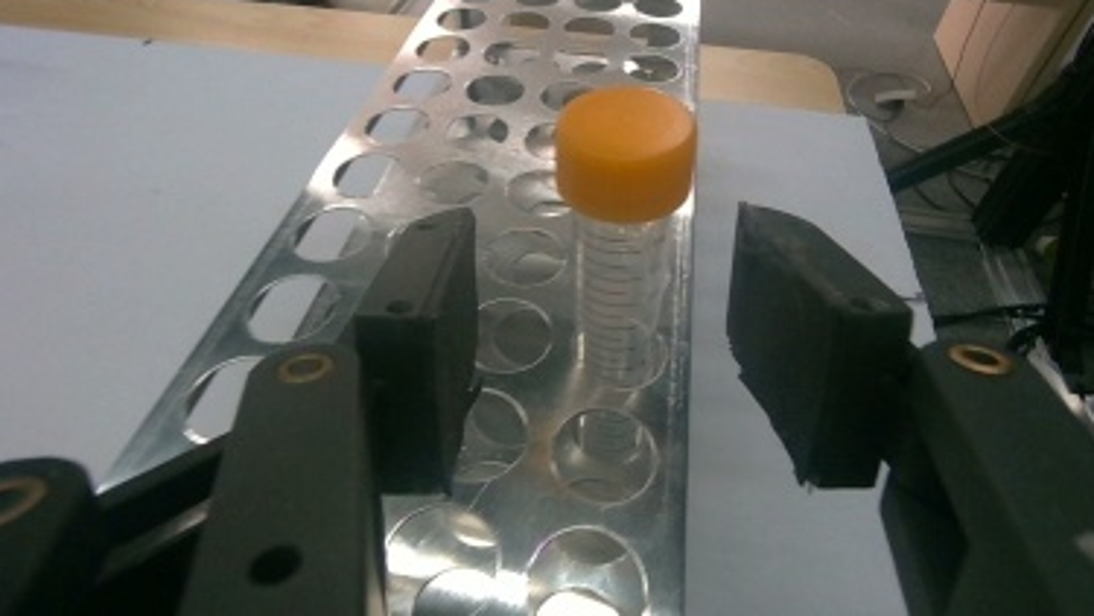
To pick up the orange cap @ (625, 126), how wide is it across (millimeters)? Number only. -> 20
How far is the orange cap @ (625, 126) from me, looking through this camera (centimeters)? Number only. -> 9.1
